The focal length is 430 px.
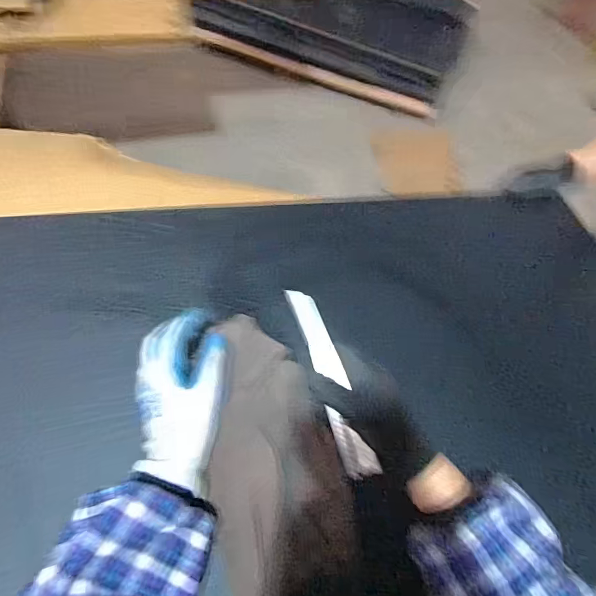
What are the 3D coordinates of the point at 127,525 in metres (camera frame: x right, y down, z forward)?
(-0.132, 0.176, 0.328)

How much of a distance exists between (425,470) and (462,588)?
0.311ft

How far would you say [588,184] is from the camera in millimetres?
846

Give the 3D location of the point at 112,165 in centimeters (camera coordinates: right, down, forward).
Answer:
(-41.5, -29.5, 94.1)

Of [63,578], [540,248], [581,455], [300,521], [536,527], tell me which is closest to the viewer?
[63,578]

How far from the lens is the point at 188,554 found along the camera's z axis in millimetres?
358

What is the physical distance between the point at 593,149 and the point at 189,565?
96.6 centimetres

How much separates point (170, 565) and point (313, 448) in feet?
0.560

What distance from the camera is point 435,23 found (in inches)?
89.95

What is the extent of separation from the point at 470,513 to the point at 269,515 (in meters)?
0.179

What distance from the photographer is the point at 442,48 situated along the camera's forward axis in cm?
237.9

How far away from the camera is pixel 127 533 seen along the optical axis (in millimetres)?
327

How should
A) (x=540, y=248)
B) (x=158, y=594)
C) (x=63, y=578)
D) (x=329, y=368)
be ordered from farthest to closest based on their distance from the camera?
(x=540, y=248) > (x=329, y=368) > (x=158, y=594) > (x=63, y=578)

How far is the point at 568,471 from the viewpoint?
1.500 meters

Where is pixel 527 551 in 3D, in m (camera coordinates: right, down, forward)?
(0.187, 0.208, 0.361)

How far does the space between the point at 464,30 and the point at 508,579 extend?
8.902ft

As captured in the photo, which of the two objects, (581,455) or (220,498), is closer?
(220,498)

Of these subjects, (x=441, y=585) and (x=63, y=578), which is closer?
(x=63, y=578)

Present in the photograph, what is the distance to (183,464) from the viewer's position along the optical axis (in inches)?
15.31

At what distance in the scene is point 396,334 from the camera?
98.1 cm

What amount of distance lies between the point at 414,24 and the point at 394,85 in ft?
1.191

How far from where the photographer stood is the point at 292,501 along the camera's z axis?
42.8cm

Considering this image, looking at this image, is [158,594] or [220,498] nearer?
[158,594]
